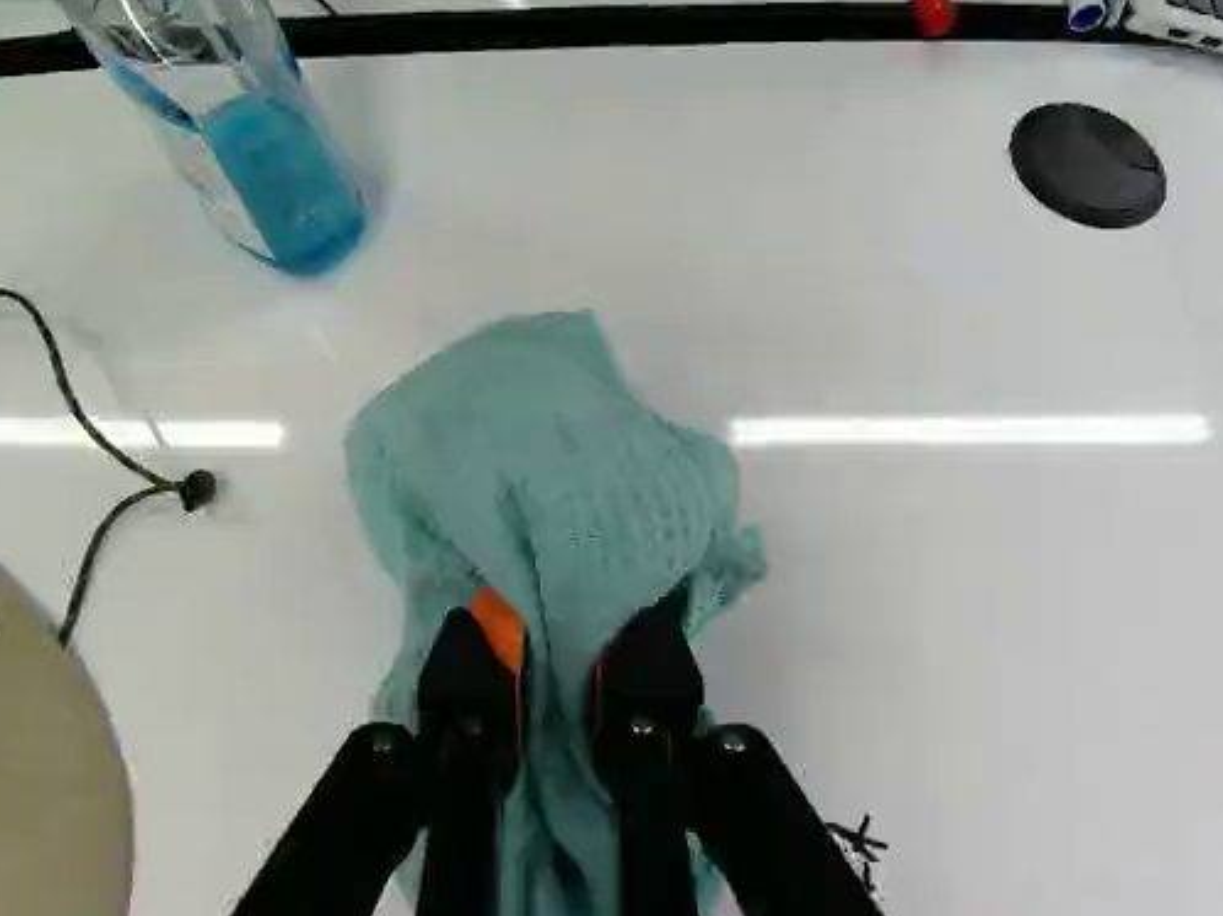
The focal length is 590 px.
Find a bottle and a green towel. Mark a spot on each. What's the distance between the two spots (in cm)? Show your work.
Bottle: at (268, 153), depth: about 24.6 cm
Green towel: at (546, 455), depth: about 13.9 cm
Difference in the image plane: about 17.9 cm
Depth difference = 24.6 - 13.9 = 10.7 cm
Total distance = sqrt(difference in the image plane^2 + depth difference^2) = sqrt(17.9^2 + 10.7^2) = 20.9 cm
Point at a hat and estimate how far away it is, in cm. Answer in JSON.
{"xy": [15, 752], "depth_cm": 24.4}
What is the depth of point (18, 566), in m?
0.27
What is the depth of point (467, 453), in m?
0.14
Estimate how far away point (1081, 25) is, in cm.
35.0
